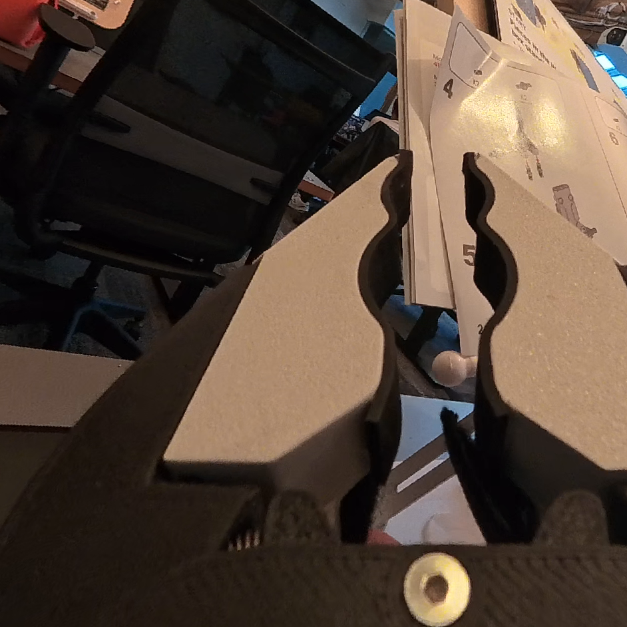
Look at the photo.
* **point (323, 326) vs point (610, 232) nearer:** Point (323, 326).
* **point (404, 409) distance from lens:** 49.6 centimetres.
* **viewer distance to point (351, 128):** 431.0 centimetres.
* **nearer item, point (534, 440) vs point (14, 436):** Point (534, 440).
